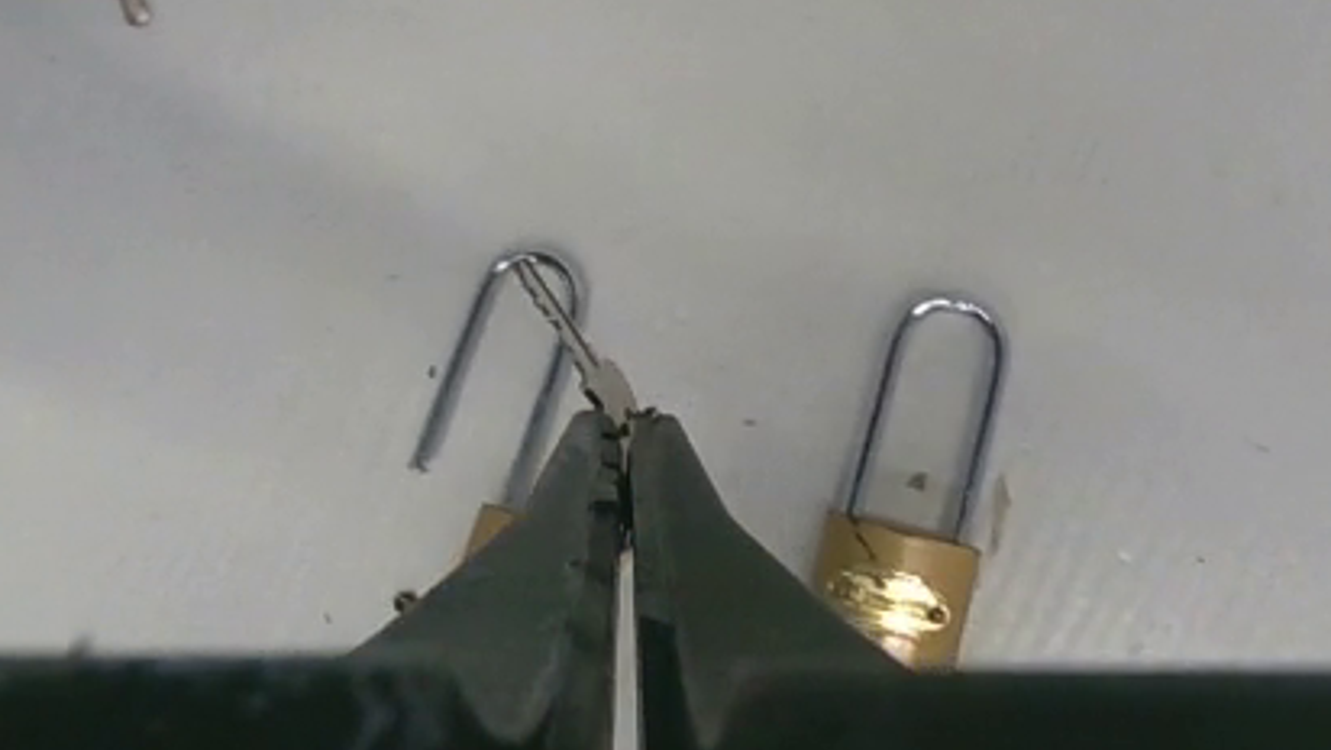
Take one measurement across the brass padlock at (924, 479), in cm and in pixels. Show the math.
True span ~ 2.5 cm
Edge pixels: (857, 461), (981, 495)
Apparent span = sqrt((981 - 857)**2 + (495 - 461)**2) = 129 px
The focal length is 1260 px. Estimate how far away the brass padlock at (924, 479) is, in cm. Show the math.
Distance from the camera = focal length * true span / apparent span = 1260 * 2.5 / 129 = 24.4 cm
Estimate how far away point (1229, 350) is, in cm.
24.3
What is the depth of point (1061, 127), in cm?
25.5
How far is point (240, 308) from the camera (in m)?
0.276
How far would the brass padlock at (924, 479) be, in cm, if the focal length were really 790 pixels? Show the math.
Distance from the camera = focal length * true span / apparent span = 790 * 2.5 / 129 = 15.3 cm
